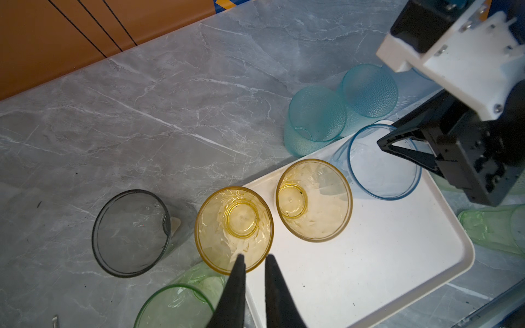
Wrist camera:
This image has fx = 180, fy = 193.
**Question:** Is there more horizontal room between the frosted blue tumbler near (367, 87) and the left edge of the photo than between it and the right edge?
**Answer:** yes

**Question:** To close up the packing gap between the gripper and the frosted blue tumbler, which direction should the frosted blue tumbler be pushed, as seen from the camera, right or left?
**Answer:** left

